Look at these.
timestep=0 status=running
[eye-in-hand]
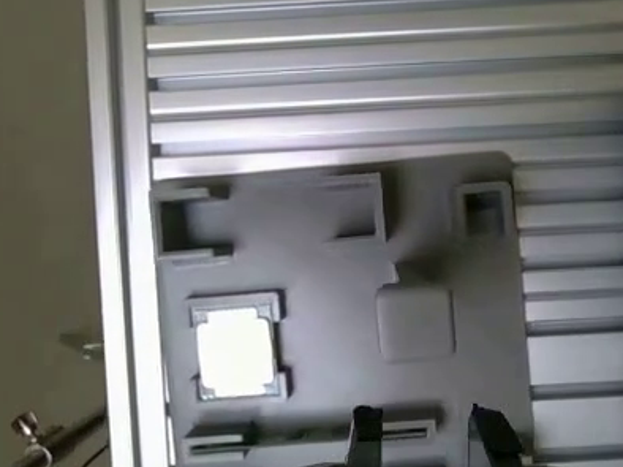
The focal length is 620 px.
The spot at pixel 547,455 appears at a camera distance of 35.9 centimeters.
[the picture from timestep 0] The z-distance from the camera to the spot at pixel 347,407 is 37.0 centimeters.
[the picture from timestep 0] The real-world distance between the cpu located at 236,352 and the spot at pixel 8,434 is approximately 117.0 centimeters.
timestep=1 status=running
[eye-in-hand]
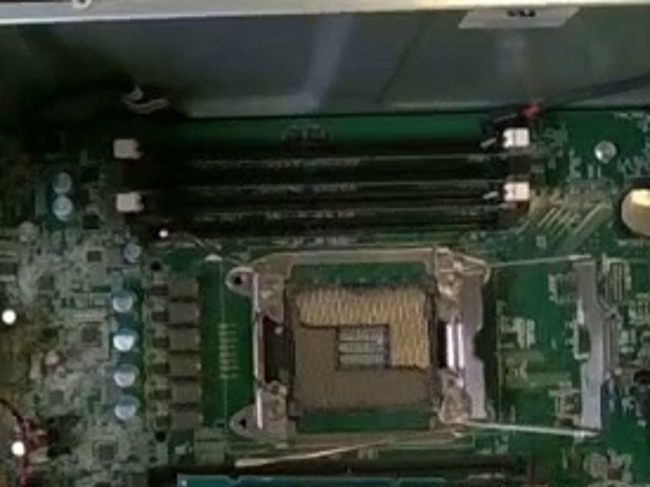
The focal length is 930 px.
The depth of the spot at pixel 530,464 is 37.0 centimeters.
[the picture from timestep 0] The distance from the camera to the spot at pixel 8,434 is 132.5 centimeters.
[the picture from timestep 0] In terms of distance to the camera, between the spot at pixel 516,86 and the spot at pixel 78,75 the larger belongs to the spot at pixel 78,75.
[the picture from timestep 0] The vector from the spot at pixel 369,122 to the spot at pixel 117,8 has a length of 17.0 centimeters.
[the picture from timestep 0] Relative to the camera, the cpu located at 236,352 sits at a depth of 36.2 centimeters.
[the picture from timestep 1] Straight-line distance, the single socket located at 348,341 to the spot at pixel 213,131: 9.9 centimeters.
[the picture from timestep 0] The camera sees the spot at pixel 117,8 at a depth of 39.6 centimeters.
